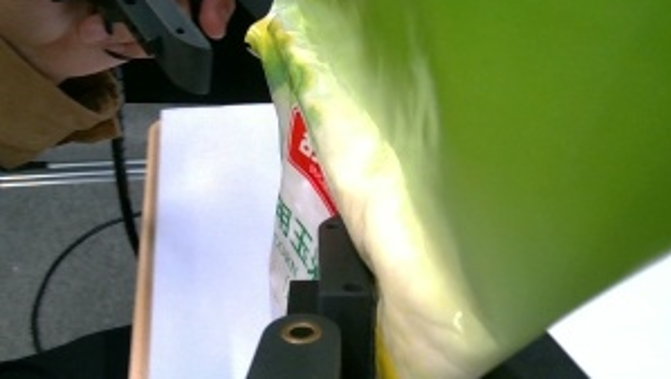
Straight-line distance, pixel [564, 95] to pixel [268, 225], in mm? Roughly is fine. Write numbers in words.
three hundred ninety-one millimetres

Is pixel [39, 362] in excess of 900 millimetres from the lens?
nope

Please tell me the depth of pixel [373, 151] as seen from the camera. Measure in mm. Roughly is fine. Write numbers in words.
eighty-eight millimetres

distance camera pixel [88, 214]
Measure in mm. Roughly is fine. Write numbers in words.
one thousand two hundred sixty-two millimetres

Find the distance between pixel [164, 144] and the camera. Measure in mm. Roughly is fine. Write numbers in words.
four hundred eighty-nine millimetres

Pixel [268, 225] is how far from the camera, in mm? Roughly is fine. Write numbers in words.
four hundred twenty-nine millimetres

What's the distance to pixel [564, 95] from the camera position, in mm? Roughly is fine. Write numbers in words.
forty-nine millimetres

